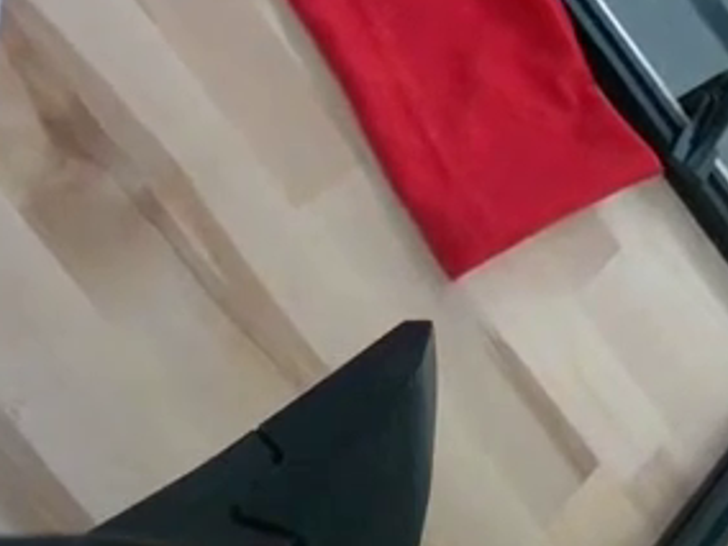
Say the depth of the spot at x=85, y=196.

The spot at x=85, y=196 sits about 0.350 m away.

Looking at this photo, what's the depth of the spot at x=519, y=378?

0.383 m from the camera.

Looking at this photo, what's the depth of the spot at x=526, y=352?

That's 0.387 m.

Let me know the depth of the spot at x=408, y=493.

That's 0.089 m.

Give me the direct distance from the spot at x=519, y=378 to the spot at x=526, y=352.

Estimated: 0.013 m.

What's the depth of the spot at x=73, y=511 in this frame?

Its depth is about 0.324 m.

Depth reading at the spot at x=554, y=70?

Close to 0.412 m.

